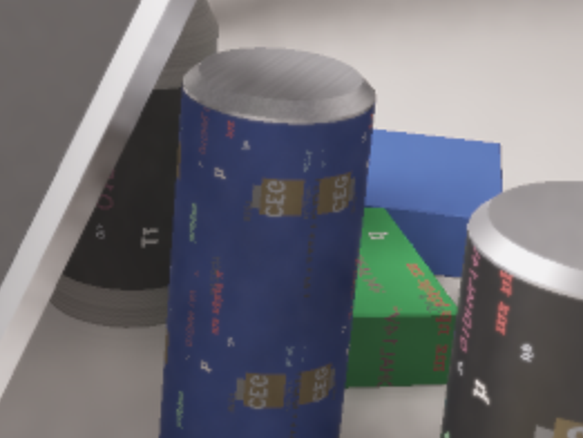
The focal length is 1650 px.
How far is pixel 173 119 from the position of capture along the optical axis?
569 millimetres

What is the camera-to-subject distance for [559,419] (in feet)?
1.271

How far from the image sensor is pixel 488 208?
15.98 inches

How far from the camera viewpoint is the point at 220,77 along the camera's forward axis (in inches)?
17.45

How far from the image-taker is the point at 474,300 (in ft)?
1.305

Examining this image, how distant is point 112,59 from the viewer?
0.401m

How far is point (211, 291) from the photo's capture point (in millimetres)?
452

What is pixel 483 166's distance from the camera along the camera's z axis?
700 mm

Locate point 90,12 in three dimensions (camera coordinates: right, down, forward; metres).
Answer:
(-0.050, -0.052, 0.410)

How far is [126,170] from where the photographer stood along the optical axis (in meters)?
0.572
